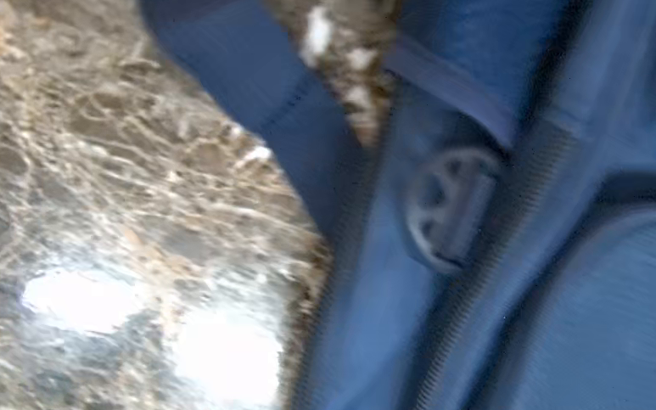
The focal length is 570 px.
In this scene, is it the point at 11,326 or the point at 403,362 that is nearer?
the point at 403,362

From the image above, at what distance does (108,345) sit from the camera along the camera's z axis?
0.19 meters

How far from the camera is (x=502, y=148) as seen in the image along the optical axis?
145 millimetres

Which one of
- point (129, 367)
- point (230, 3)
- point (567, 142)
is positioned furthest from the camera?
point (129, 367)

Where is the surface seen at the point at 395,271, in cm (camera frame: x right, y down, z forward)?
(1.8, 1.6, 14.9)

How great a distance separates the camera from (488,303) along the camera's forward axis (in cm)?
14.3

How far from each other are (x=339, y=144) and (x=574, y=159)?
73 millimetres

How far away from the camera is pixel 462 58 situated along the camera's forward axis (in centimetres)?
14.0

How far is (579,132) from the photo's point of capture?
5.33 inches

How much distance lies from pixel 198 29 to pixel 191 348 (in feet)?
0.29

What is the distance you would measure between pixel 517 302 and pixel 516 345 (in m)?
0.01

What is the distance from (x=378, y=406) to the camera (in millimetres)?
156

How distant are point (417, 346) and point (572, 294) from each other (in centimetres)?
4.4

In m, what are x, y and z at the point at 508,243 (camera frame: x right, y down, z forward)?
(0.047, 0.009, 0.141)

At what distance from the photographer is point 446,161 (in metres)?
0.15

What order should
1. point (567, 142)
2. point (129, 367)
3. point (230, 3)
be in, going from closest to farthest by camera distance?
point (567, 142) → point (230, 3) → point (129, 367)

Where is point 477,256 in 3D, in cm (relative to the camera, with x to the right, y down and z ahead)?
(4.0, 1.3, 14.6)

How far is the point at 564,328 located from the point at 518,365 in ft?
0.05

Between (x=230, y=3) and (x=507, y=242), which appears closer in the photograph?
(x=507, y=242)

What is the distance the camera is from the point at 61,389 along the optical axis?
0.19m

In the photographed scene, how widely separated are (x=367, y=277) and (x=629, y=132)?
7.7cm

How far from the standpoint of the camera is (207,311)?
0.626 ft
